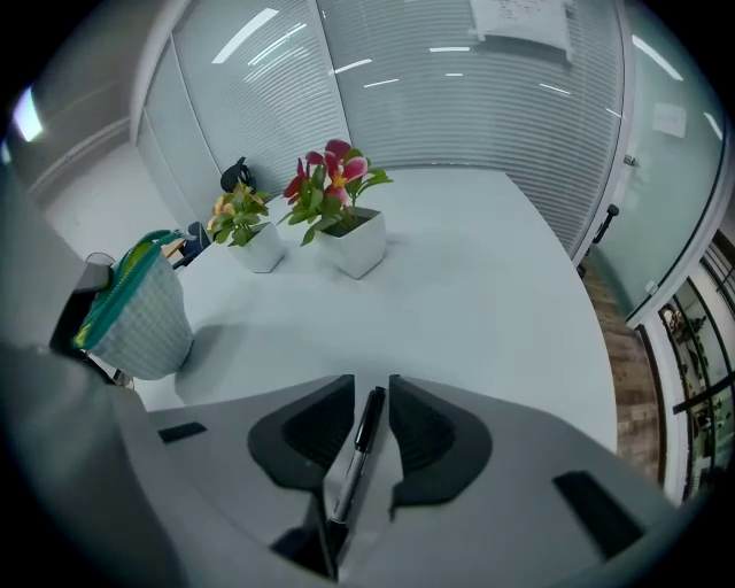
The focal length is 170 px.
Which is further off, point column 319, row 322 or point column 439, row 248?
Point column 439, row 248
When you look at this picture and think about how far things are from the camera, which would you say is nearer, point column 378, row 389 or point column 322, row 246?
Point column 378, row 389
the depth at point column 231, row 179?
30.2 in
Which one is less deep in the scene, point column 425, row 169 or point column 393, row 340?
Point column 393, row 340
